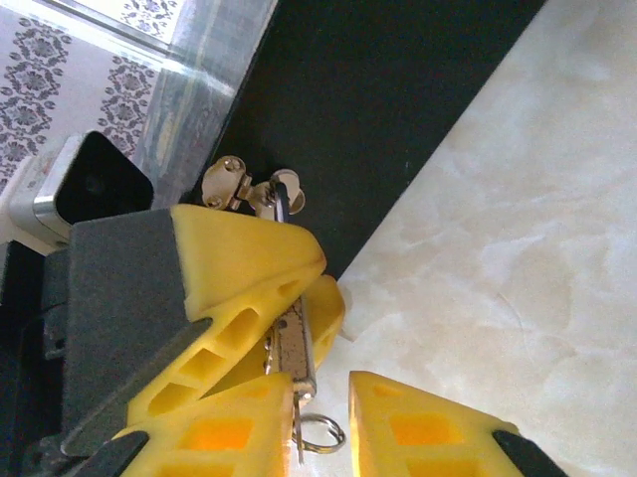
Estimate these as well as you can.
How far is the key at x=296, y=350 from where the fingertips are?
Measured at the fingertips, my distance to the key at x=296, y=350 is 12 millimeters.
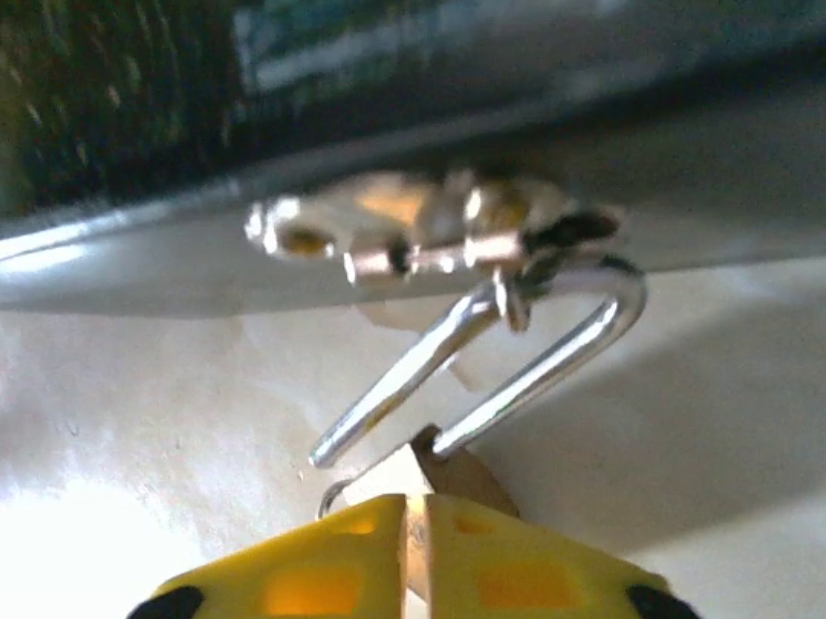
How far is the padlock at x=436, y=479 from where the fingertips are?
Measured at the fingertips, my distance to the padlock at x=436, y=479 is 15 millimeters.
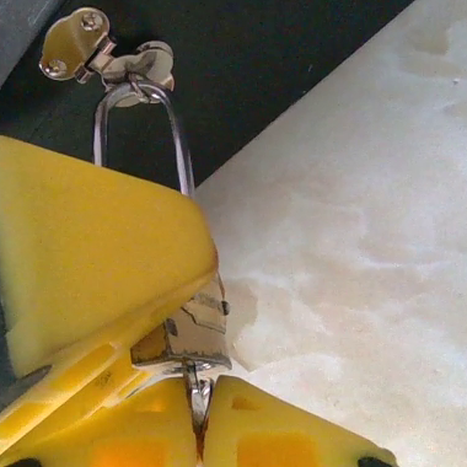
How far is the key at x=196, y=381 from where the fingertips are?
Measured at the fingertips, my distance to the key at x=196, y=381 is 10 millimeters.
